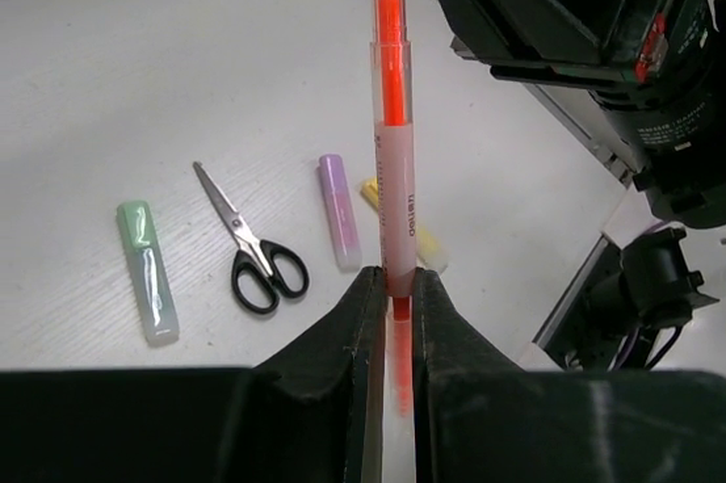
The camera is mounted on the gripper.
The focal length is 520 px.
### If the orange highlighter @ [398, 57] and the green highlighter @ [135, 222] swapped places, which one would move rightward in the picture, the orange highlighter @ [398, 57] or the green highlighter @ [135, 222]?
the green highlighter

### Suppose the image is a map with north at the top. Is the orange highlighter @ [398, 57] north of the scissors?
yes

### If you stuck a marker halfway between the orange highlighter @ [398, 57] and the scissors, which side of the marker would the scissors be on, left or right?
left

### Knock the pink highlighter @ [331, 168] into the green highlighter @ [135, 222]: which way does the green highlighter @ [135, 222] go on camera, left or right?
left

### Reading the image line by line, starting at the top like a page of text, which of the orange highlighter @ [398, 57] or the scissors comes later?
the scissors

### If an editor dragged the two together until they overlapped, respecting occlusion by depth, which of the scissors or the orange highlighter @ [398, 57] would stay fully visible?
the orange highlighter

